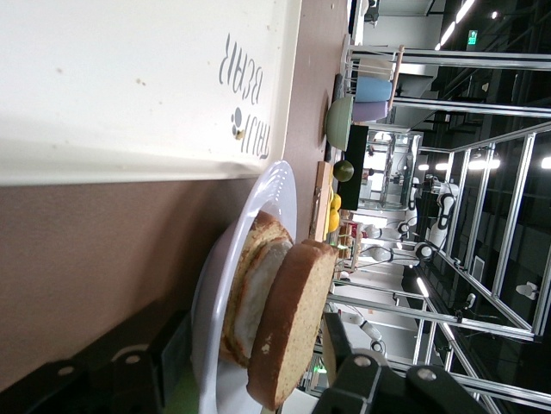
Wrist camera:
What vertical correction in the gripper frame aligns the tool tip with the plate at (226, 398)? down 7.4 centimeters
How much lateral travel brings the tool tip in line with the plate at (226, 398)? left 2.6 centimeters
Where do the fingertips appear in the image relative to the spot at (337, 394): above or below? above
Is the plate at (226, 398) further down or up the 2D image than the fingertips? down
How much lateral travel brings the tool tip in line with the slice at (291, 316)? right 1.8 centimeters
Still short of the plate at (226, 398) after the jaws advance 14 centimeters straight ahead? no
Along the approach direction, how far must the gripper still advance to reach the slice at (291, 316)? roughly 3.2 centimeters
